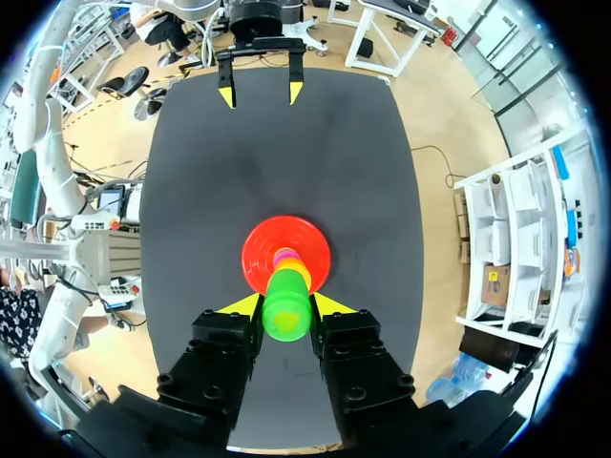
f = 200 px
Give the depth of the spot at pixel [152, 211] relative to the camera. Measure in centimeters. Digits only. 38.8
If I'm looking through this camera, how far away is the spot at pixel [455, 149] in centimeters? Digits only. 128.2
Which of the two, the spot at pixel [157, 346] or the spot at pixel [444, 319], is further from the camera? spot at pixel [444, 319]
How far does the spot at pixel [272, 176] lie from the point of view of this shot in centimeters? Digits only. 41.5
